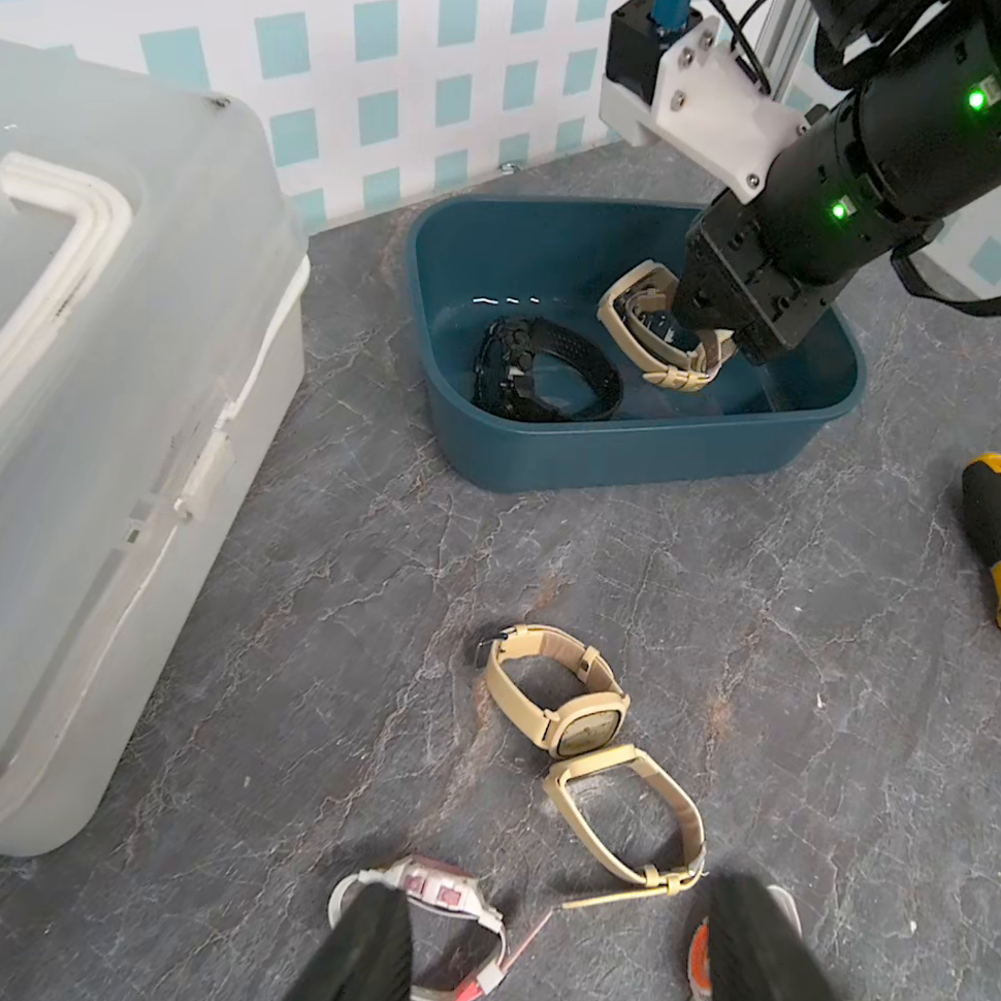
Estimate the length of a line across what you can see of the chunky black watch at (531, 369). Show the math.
Real span ≈ 8.7 cm
Endpoints: (475, 367), (618, 373)
Span in the image = √((618 − 475)² + (373 − 367)²) = 143 px
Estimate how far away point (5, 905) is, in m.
0.241
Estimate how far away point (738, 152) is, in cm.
29.5
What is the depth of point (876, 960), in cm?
28.6
